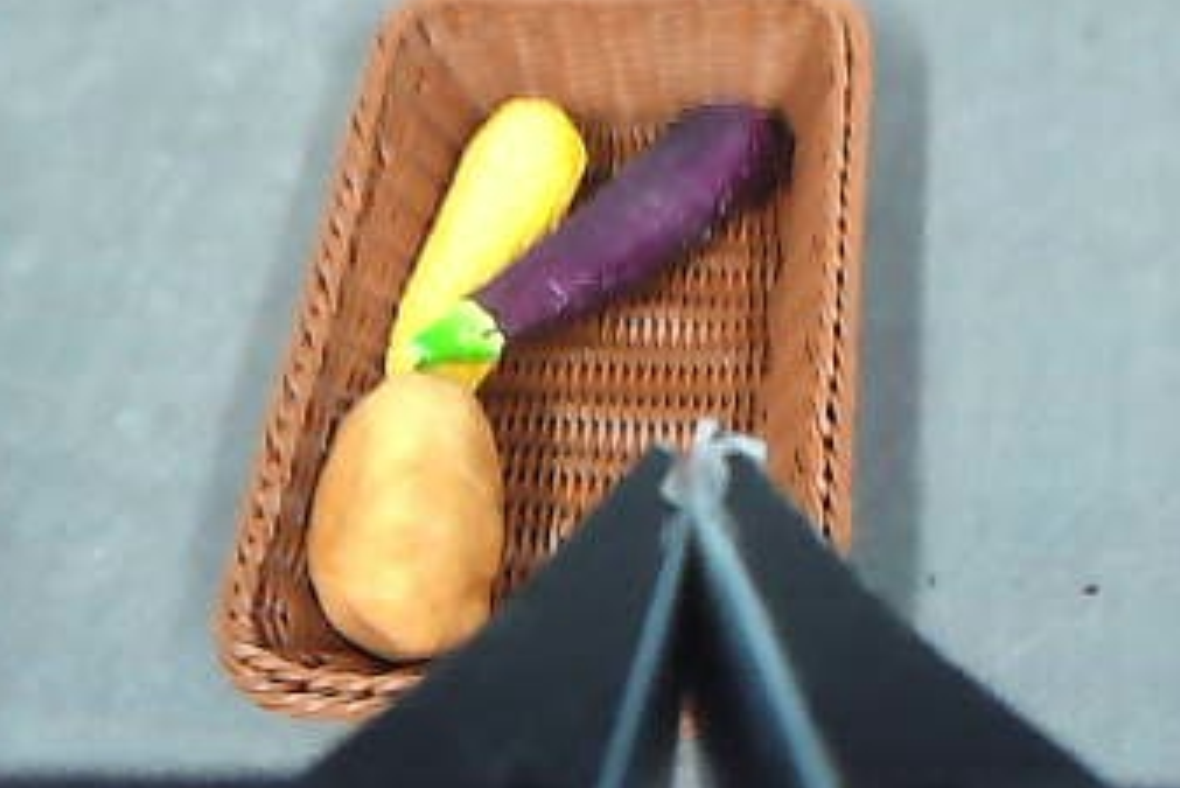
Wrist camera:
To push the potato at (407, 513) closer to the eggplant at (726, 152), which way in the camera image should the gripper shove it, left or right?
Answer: right
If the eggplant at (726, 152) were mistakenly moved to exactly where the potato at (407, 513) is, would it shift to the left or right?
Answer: left
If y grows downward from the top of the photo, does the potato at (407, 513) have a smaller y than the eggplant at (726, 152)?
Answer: no
